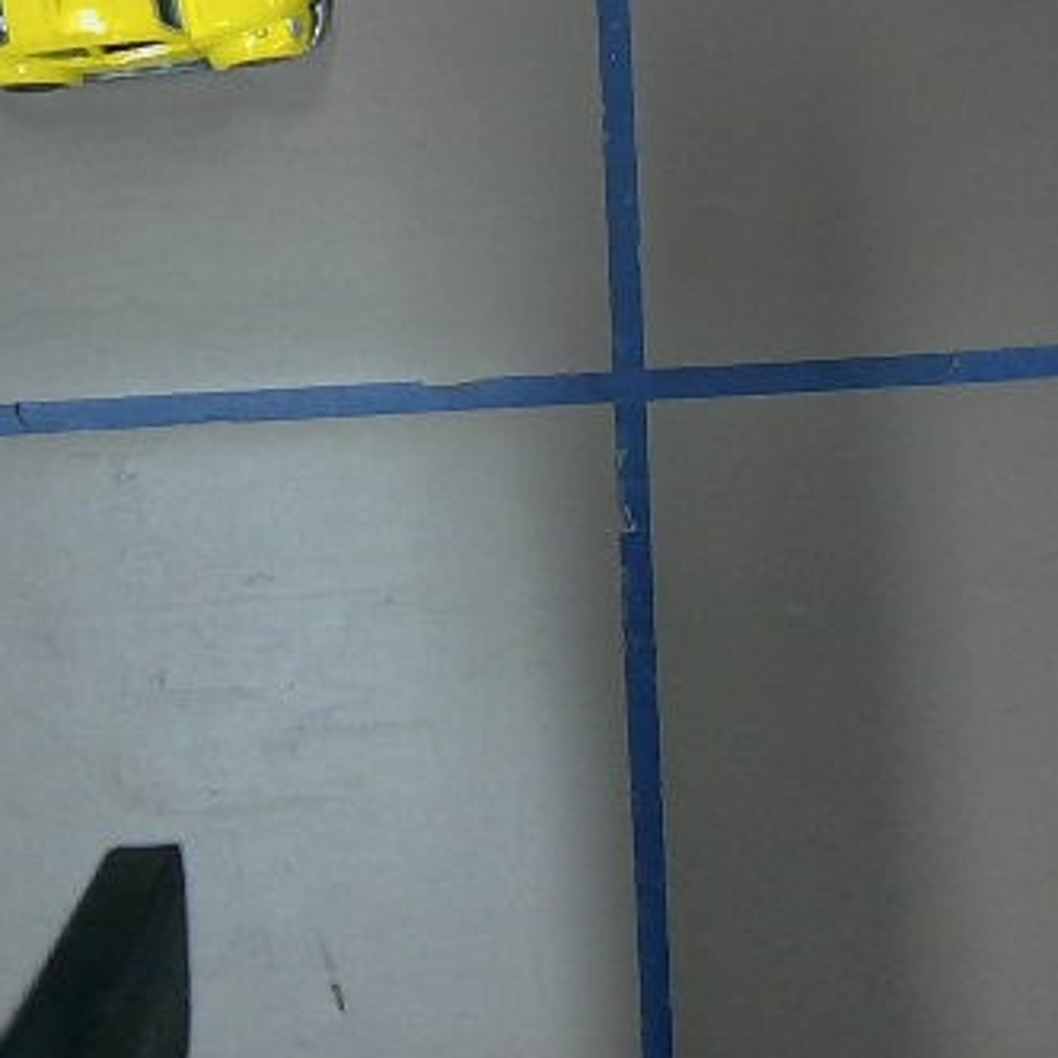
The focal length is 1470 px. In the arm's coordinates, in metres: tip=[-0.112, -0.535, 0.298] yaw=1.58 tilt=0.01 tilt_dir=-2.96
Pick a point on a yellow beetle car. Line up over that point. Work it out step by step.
Yellow beetle car: at (46, 4)
Spot straight below the gripper: (554, 444)
Gap right in the image: about -0.145 m
Gap up in the image: about 0.133 m
Image right, in the arm's axes = (cos(yaw), sin(yaw)) = (cos(1.58), sin(1.58)) = (-0.009, 1.000)
Image up, in the arm's axes = (-sin(yaw), cos(yaw)) = (-1.000, -0.009)
Move = gap right * image right + gap up * image up = -0.145 * (-0.009, 1.000) + 0.133 * (-1.000, -0.009) = (-0.132, -0.146) m
New position = tip + move = (-0.112, -0.535) + (-0.132, -0.146) = (-0.244, -0.681) m
Distance to move = sqrt((-0.132)^2 + (-0.146)^2) = 0.197 m
Lined up before the move (within 0.02 m)? 0.197 >= 0.02, so no
